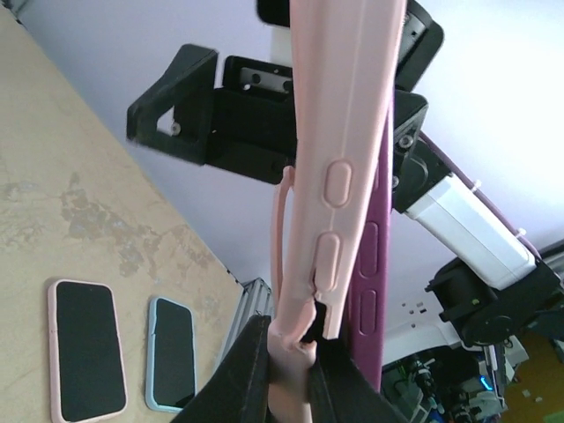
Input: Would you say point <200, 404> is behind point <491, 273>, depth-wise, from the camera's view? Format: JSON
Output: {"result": false}
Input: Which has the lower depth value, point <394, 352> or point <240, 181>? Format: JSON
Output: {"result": "point <394, 352>"}
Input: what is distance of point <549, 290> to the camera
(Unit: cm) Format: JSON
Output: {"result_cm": 38.0}
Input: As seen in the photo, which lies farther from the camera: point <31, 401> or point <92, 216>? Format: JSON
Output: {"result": "point <92, 216>"}
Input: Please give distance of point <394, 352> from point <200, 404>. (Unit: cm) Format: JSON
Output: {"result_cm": 45.6}
